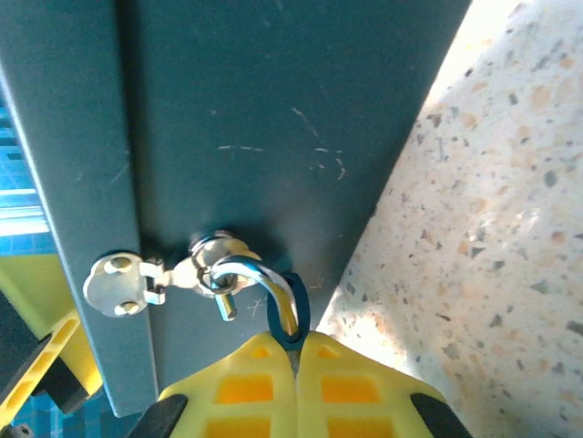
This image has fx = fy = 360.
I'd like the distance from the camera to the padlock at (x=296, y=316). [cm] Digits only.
8.9
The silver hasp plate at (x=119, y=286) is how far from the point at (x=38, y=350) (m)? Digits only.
0.065
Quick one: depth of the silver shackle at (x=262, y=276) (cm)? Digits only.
8.2
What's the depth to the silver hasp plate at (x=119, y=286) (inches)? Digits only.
3.2
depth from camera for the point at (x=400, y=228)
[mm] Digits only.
88
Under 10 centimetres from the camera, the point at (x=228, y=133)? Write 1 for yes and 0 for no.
1
